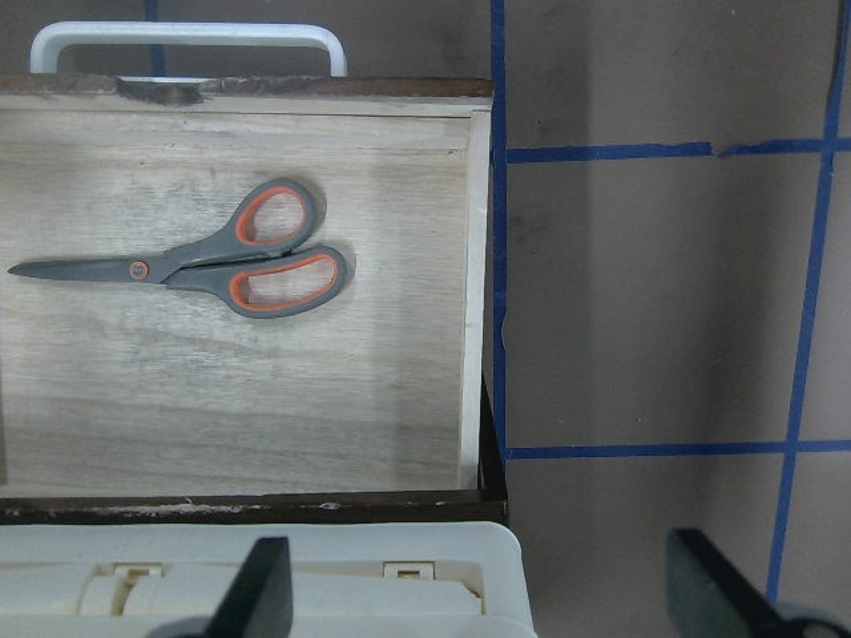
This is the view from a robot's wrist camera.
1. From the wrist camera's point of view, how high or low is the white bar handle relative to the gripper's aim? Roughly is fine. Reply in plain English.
From the hand camera's perspective, the white bar handle is offset from the gripper centerline by 19 centimeters up.
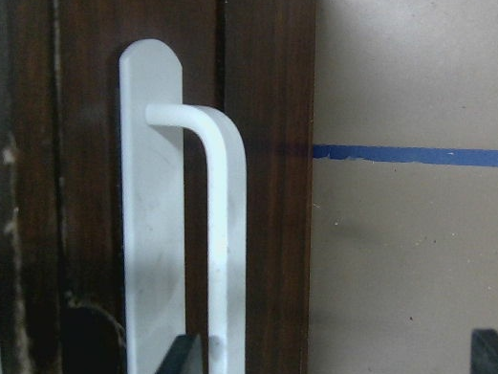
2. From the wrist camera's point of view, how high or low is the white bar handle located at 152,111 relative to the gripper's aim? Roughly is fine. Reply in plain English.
From the hand camera's perspective, the white bar handle located at 152,111 is offset from the gripper centerline by 8 centimeters up.
